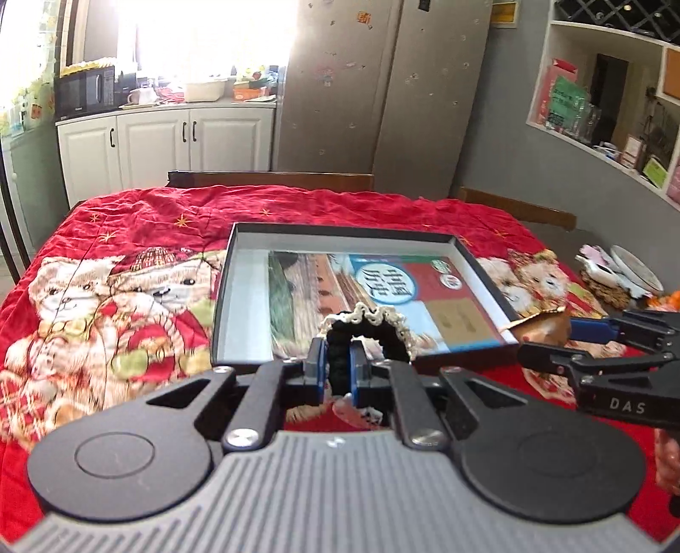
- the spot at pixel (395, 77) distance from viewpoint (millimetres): 1178
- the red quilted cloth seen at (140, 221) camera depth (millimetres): 410
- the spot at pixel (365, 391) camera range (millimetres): 95
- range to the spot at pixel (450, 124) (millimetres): 1358
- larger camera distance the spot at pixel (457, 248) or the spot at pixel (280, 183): spot at pixel (280, 183)
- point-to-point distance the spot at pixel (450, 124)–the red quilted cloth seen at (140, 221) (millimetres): 1424
